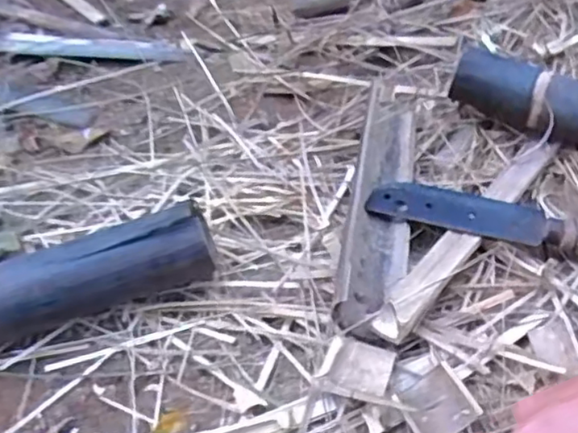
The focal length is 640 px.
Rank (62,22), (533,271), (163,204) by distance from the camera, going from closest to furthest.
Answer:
(533,271) < (163,204) < (62,22)

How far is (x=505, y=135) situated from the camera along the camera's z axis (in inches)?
34.16

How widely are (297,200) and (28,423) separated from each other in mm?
389

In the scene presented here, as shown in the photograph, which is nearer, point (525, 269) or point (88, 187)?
point (525, 269)

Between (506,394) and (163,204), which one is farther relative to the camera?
(163,204)

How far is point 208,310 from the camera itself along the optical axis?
74.7cm

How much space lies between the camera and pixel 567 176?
32.52 inches

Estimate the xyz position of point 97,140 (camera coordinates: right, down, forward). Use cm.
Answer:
(-28.9, -11.8, 103.7)

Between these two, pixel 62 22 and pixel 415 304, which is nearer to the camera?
pixel 415 304

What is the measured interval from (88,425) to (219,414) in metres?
0.135

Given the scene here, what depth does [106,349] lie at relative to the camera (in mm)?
741

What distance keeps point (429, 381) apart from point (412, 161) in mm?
331

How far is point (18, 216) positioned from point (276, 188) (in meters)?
0.355

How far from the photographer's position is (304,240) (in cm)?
79.6

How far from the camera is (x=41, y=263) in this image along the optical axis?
0.723 metres

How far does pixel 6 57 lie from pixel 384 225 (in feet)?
2.855

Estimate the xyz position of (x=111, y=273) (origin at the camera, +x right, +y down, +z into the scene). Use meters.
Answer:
(-0.185, 0.060, 0.717)

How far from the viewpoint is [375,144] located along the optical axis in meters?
0.851

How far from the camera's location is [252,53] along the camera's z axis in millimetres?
1140

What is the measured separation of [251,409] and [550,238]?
1.259 feet

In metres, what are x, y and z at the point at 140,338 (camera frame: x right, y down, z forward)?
(-0.160, 0.135, 0.741)

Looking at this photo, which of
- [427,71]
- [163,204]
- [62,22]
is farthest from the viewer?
[62,22]

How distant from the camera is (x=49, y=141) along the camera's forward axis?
3.502 ft
